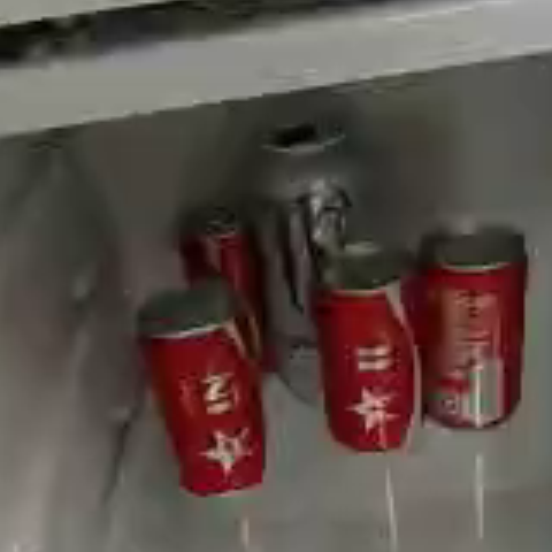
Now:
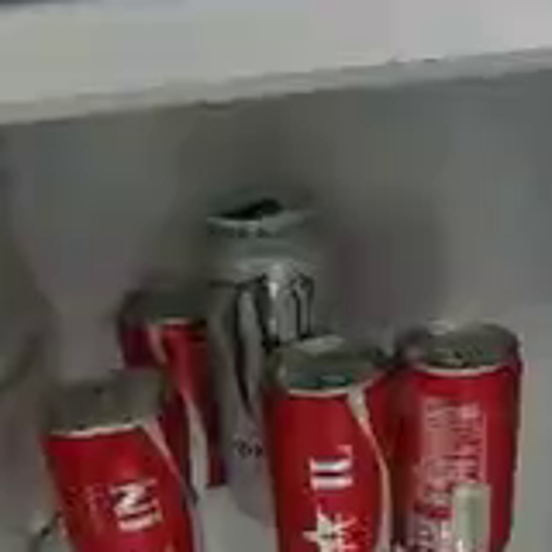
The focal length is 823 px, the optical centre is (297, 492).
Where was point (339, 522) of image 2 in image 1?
[380, 397]
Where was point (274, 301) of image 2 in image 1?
[317, 216]
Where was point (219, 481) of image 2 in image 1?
[270, 367]
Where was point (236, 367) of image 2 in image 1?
[286, 273]
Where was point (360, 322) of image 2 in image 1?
[388, 225]
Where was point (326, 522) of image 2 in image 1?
[369, 398]
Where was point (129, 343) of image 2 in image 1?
[189, 255]
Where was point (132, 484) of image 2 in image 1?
[216, 376]
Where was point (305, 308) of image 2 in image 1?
[343, 219]
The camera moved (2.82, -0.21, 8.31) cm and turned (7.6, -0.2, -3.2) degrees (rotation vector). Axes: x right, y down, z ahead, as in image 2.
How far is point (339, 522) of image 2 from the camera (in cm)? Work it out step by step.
Match in image 1: (380, 397)
Lens distortion: small
Corrected for the turn = (380, 397) rotated by (-7.6, 0.2, 3.2) degrees = (384, 511)
Shift in x = 384 − 339 = 45 px
Pixels from centre = 384 − 297 = 87 px
Depth = (focal length × move right − pixels from centre × move ahead) / shift = (823 × 2.82 − 87 × 8.31) / 45 = (2320.86 − 722.97) / 45 = 1597.89 / 45 = 35.5 cm
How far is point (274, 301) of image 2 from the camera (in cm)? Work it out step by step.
Match in image 1: (317, 216)
Lens distortion: small
Corrected for the turn = (317, 216) rotated by (-7.6, 0.2, 3.2) degrees = (331, 334)
Shift in x = 331 − 274 = 57 px
Pixels from centre = 331 − 297 = 34 px
Depth = (focal length × move right − pixels from centre × move ahead) / shift = (823 × 2.82 − 34 × 8.31) / 57 = (2320.86 − 282.54) / 57 = 2038.32 / 57 = 35.8 cm
